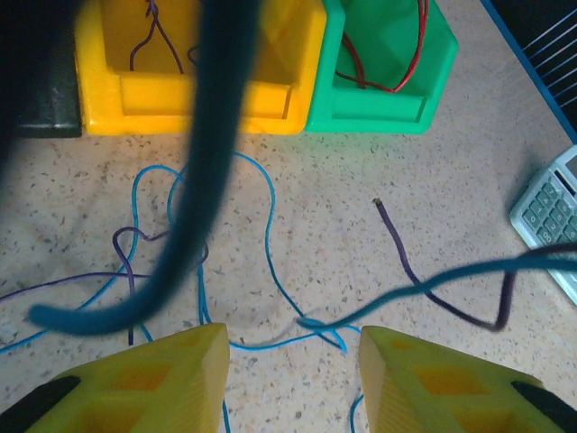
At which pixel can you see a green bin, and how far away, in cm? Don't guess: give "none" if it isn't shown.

(379, 113), 24.3 cm

